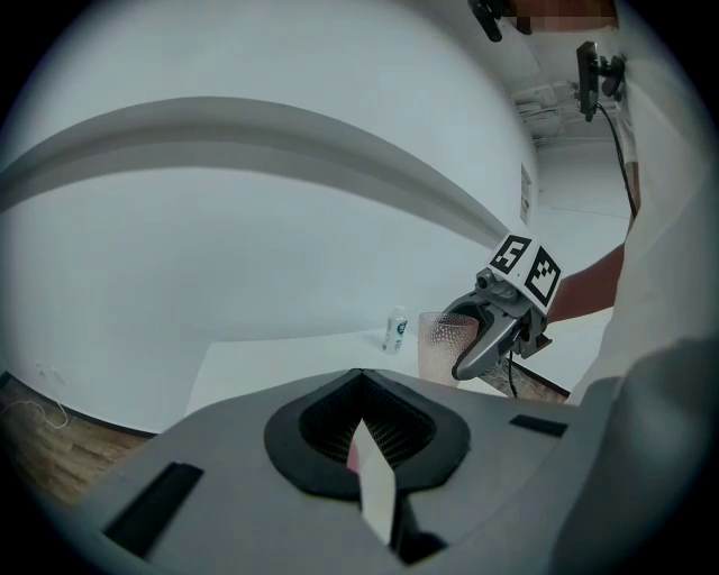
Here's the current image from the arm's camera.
Operator: Measure the straight-line distance from the bottle at pixel [396, 329] to the surface at [480, 363].
a. 0.191 meters
b. 0.418 meters
Robot: b
Operator: How far from the camera would you say the surface at [438, 227] is?
a. 1.721 meters
b. 3.425 meters
c. 0.865 meters
Robot: c
Operator: Which of these is closer to the viewer: the bottle at pixel [396, 329] or the cup at pixel [440, 344]?
a. the cup
b. the bottle
Robot: a
Operator: How far off is the surface at [217, 281] from the cup at pixel [440, 344]?
a. 1.186 meters
b. 0.353 meters
c. 0.647 meters
Robot: c
Operator: which is nearer, the surface at [489, 279] or the surface at [439, 294]
a. the surface at [489, 279]
b. the surface at [439, 294]
Robot: a
Operator: depth from camera for the surface at [378, 179]
a. 0.641 meters
b. 0.323 meters
c. 0.163 meters
d. 0.082 meters
Robot: a
Operator: Can you tell how far the surface at [217, 281] is from the camera?
a. 0.466 meters
b. 0.226 meters
Robot: a
